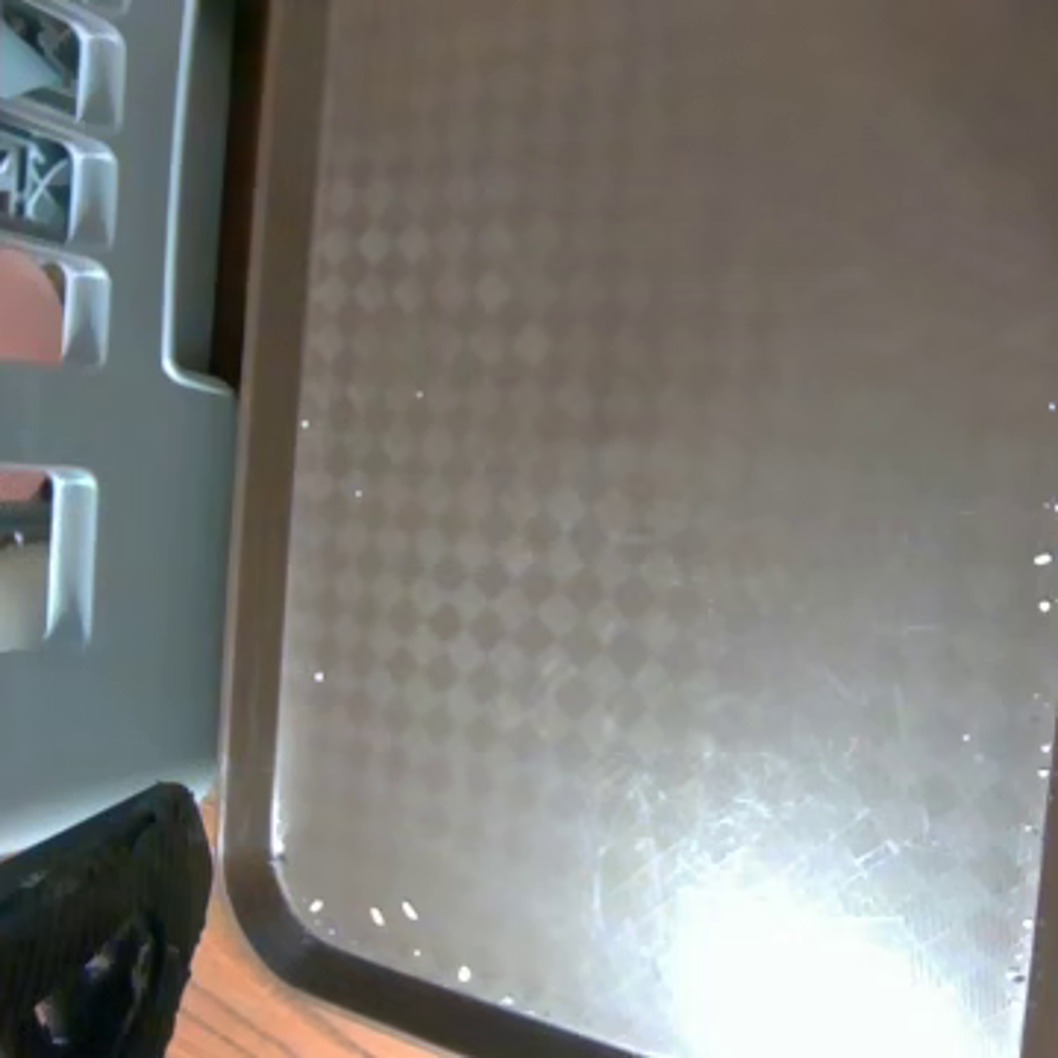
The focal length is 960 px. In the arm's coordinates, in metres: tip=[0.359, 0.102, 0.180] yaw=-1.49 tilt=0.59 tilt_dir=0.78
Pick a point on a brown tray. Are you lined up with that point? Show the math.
Brown tray: at (709, 263)
Spot straight below the gripper: (930, 660)
Error right in the image ≈ -0.066 m
Error up in the image ≈ 0.117 m
Image right, in the arm's axes = (cos(yaw), sin(yaw)) = (cos(-1.49), sin(-1.49)) = (0.081, -0.997)
Image up, in the arm's axes = (-sin(yaw), cos(yaw)) = (0.997, 0.081)
Move = error right × image right + error up × image up = -0.066 × (0.081, -0.997) + 0.117 × (0.997, 0.081) = (0.111, 0.075) m
New position = tip + move = (0.359, 0.102) + (0.111, 0.075) = (0.470, 0.177) m
Distance to move = √(0.111² + 0.075²) = 0.134 m
Lined up (within 0.02 m)? 0.134 ≥ 0.02, so no
